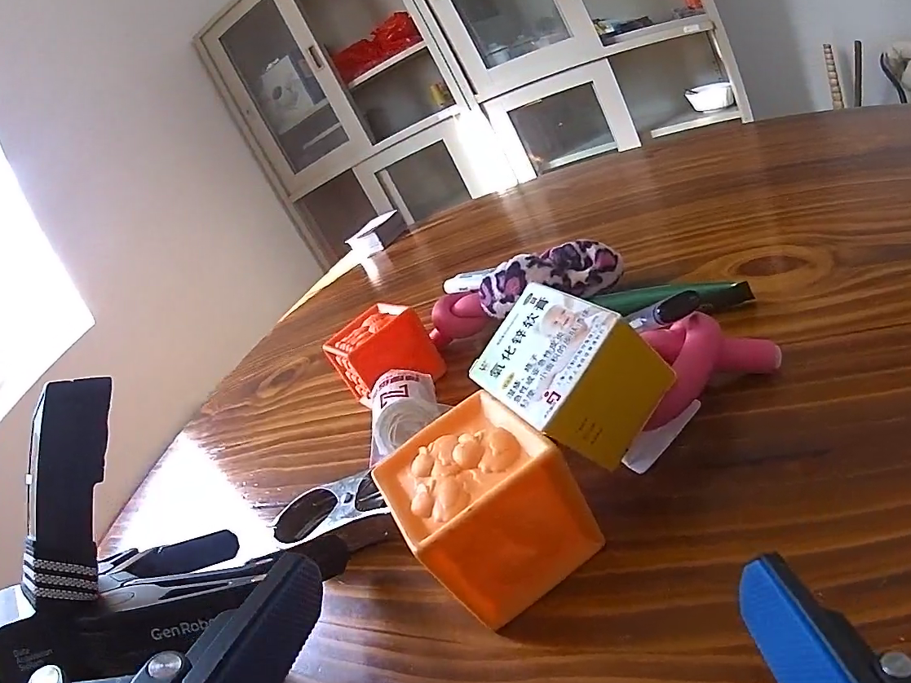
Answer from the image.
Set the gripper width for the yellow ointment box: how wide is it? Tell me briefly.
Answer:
The yellow ointment box is roughly 1.8 in across.
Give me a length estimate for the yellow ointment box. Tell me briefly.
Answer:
The object referred to as the yellow ointment box is roughly 2.5 in long.
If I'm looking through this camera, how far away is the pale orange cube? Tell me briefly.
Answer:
The distance between the lens and the pale orange cube is 5.8 in.
